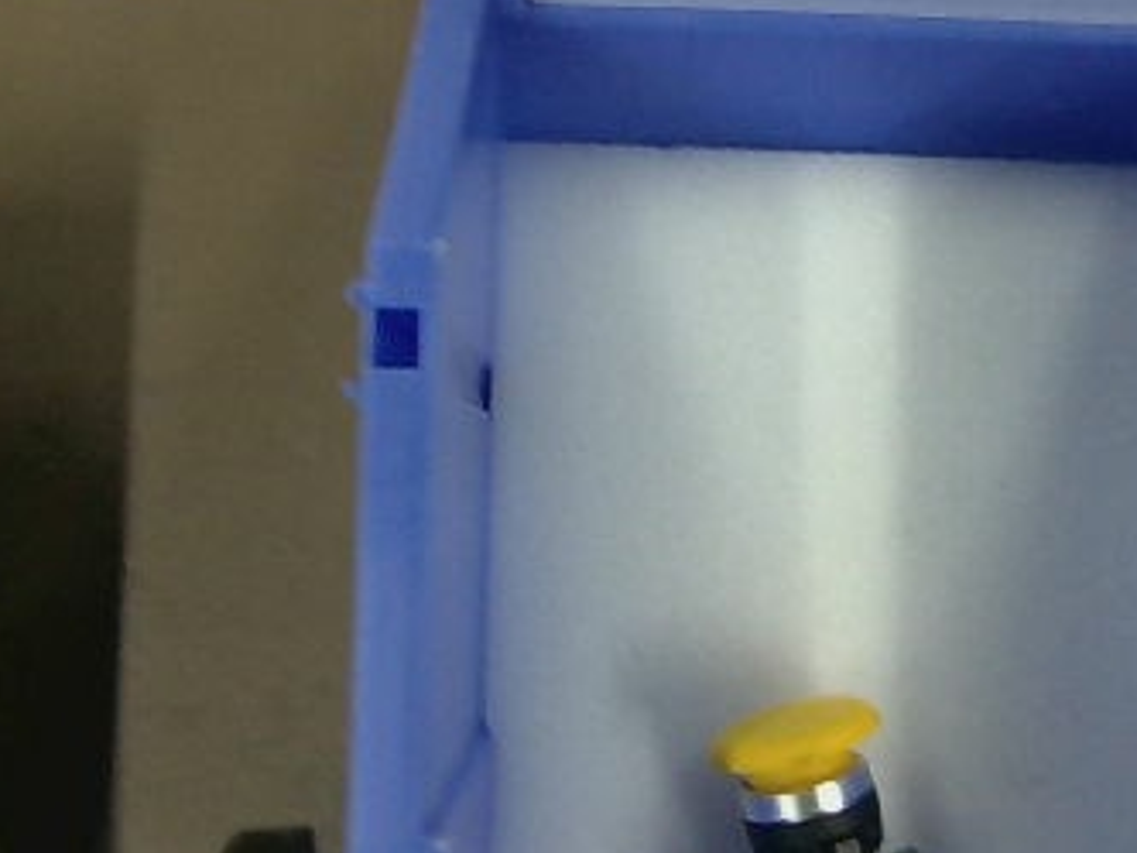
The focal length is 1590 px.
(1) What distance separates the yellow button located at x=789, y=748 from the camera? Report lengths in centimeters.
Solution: Close to 33.5 centimeters.
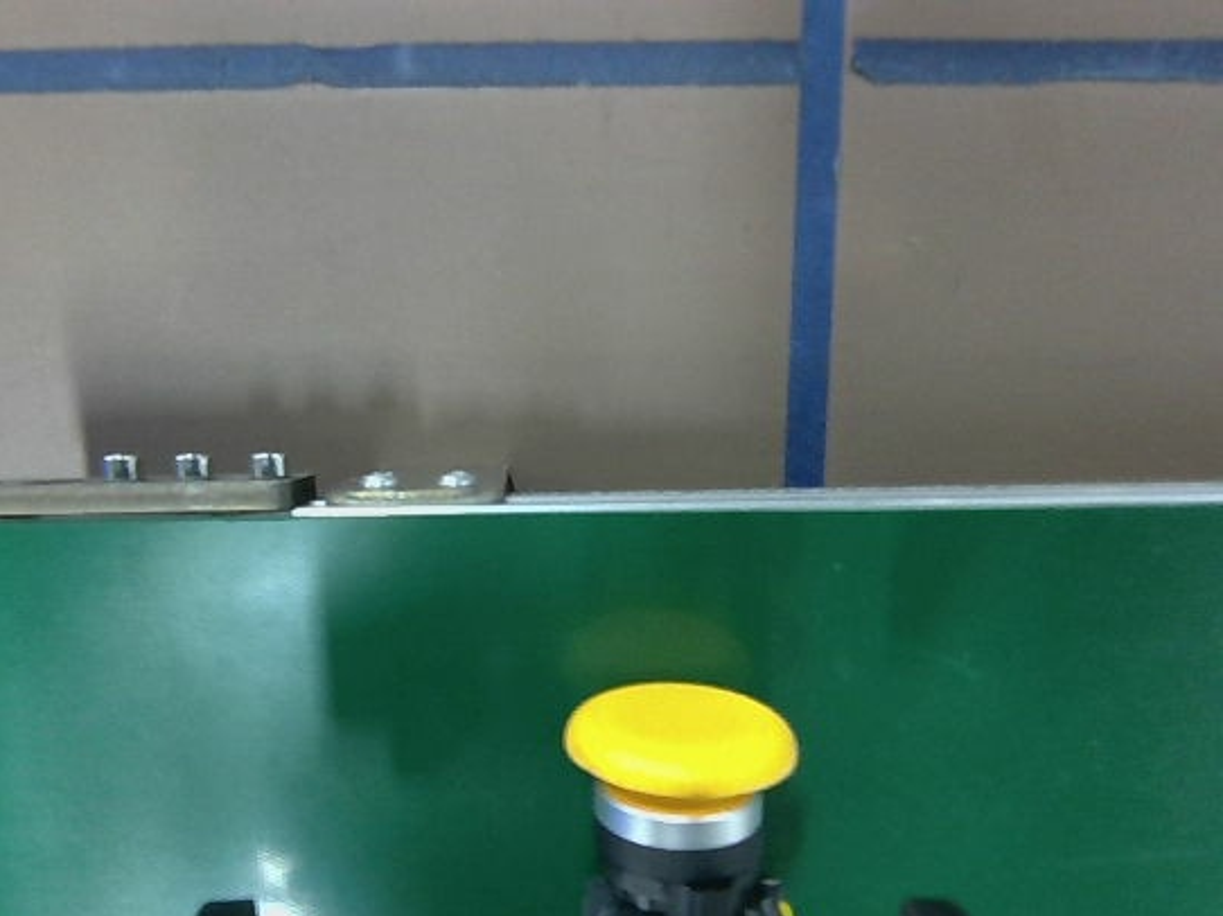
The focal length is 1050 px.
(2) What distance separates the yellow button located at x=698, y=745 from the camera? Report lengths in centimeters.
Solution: Close to 18.7 centimeters.
